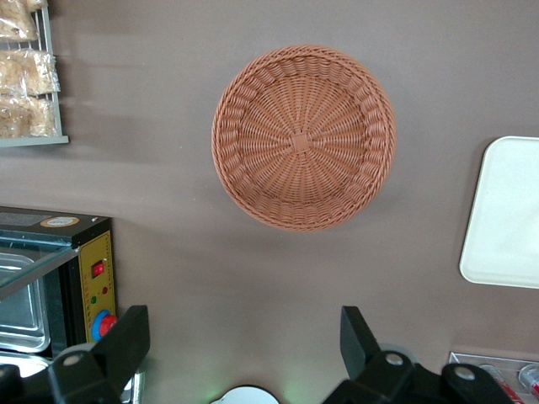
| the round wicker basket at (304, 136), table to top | 6.0 centimeters |
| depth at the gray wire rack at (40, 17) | 56.0 centimeters |
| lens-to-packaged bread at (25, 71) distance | 55.1 centimeters |
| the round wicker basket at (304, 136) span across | 28.6 centimeters |
